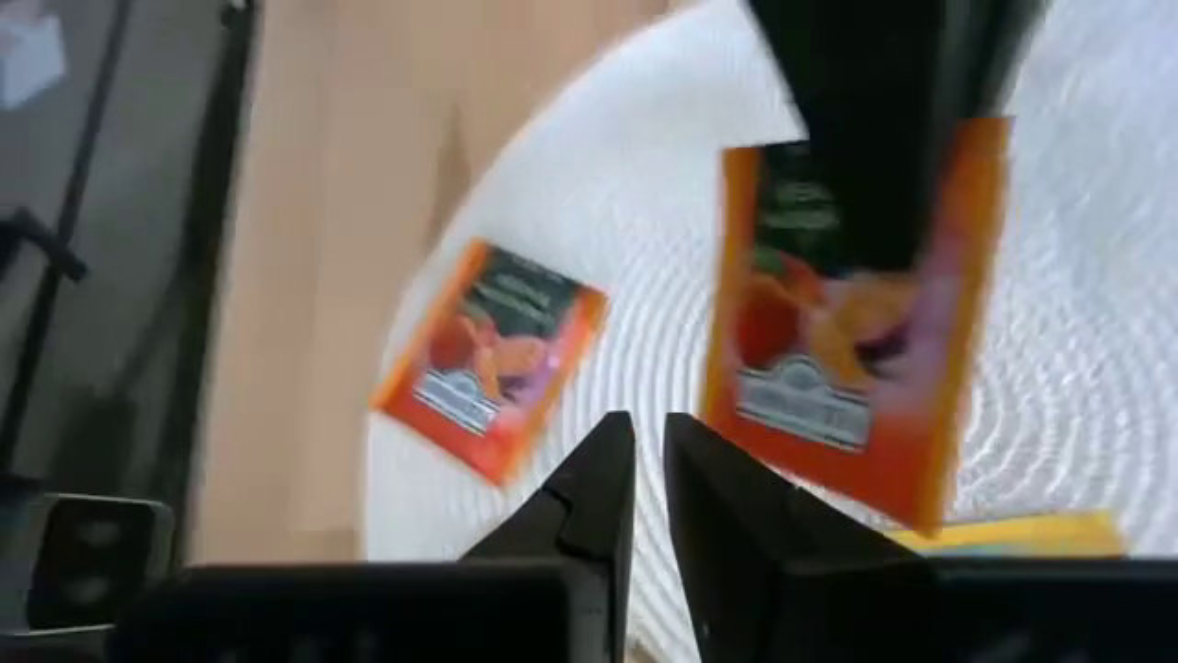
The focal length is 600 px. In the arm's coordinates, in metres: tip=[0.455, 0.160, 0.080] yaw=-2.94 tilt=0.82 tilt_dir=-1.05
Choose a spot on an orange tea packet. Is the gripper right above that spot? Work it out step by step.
Orange tea packet: at (505, 334)
Spot straight below the gripper: (720, 497)
Offset right in the image ~ -0.072 m
Offset up in the image ~ 0.059 m
Image right, in the arm's axes = (cos(yaw), sin(yaw)) = (cos(-2.94), sin(-2.94)) = (-0.980, -0.200)
Image up, in the arm's axes = (-sin(yaw), cos(yaw)) = (0.200, -0.980)
Move = offset right * image right + offset up * image up = -0.072 * (-0.980, -0.200) + 0.059 * (0.200, -0.980) = (0.082, -0.043) m
New position = tip + move = (0.455, 0.160) + (0.082, -0.043) = (0.537, 0.117) m
Length of the move = sqrt(0.082**2 + (-0.043)**2) = 0.093 m
Lined up (within 0.02 m)? 0.093 >= 0.02, so no
